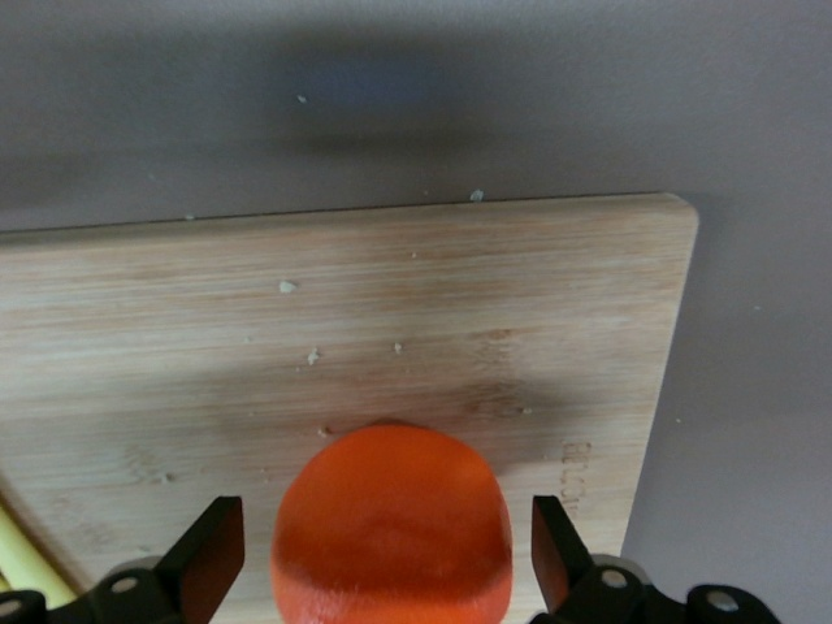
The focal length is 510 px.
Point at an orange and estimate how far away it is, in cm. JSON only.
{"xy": [394, 532], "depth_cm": 12.9}
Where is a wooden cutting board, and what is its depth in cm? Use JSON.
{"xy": [165, 386], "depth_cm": 15.9}
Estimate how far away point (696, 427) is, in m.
0.19
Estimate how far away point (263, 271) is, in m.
0.14
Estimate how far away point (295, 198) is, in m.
0.14
